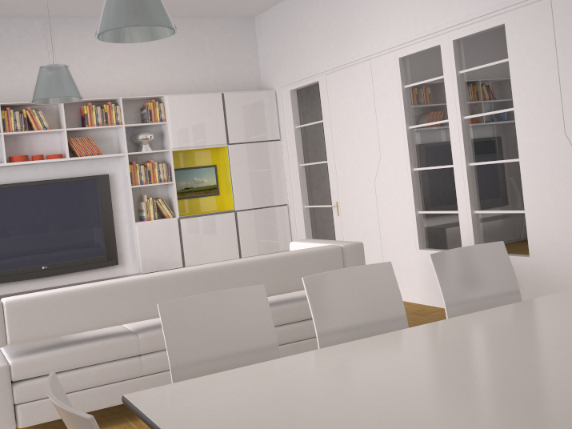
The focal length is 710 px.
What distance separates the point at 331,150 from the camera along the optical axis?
801 cm

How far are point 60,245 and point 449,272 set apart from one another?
5608mm

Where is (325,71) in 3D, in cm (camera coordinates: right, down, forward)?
(44, -160, 789)

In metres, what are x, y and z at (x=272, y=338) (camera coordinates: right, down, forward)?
(-0.06, 0.51, 2.97)

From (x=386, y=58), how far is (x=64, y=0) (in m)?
3.48

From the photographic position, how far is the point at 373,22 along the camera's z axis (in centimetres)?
704

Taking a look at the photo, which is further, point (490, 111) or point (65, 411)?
point (490, 111)

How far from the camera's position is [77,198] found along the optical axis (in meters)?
8.06

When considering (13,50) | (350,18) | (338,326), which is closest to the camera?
(338,326)

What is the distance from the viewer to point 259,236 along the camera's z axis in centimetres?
890

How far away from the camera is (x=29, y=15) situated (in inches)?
310

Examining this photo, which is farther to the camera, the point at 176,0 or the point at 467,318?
the point at 176,0

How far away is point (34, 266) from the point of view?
784cm

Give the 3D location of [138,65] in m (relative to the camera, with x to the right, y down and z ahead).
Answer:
(-1.81, -1.83, 8.57)

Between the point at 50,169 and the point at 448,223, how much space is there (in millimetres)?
4464

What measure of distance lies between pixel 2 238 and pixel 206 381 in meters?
6.02

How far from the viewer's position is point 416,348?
2.54m

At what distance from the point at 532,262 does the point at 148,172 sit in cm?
452

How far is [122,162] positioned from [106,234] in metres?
0.86

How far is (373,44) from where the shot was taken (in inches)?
279

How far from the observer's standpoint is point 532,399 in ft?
6.28

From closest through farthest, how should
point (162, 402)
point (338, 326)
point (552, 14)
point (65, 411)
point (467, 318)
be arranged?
point (65, 411) < point (162, 402) < point (467, 318) < point (338, 326) < point (552, 14)

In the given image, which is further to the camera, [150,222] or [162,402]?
[150,222]
